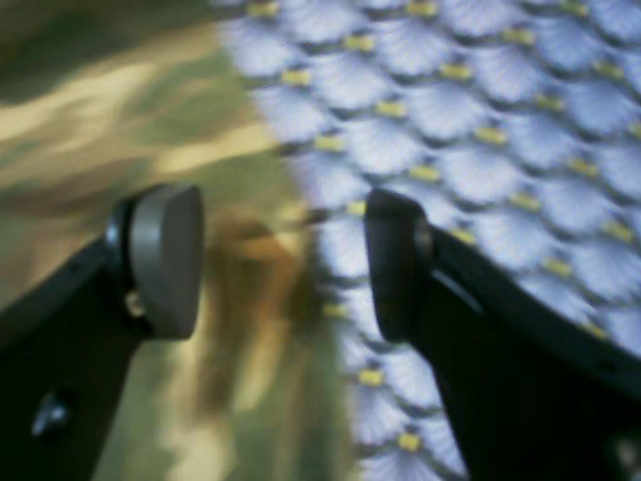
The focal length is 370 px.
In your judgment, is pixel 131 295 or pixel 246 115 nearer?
pixel 131 295

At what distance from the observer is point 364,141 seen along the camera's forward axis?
14.0 cm

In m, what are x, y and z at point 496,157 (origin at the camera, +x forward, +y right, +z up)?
(0.149, 0.067, 0.032)

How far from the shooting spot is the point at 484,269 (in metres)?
0.077

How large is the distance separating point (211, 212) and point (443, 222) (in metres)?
0.087

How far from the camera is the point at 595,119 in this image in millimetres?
157

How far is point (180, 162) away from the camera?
5.00 inches

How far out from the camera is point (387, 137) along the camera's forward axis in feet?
0.464

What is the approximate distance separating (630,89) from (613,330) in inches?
3.84

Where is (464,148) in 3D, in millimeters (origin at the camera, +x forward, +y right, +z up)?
(147, 54, 35)

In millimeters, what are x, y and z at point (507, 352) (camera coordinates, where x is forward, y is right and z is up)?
(64, 31, -19)

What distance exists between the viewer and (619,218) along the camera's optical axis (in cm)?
15.7

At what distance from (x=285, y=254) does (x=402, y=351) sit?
0.187 ft

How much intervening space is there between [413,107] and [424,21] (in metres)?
0.035

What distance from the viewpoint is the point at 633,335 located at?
0.510ft

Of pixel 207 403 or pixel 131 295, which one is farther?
pixel 207 403

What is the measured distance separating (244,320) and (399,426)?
7.0 cm

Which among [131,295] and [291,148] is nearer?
[131,295]

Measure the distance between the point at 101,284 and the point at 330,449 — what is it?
0.337 feet

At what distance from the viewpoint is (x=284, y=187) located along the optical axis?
0.134m

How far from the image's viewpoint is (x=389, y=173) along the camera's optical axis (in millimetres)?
141
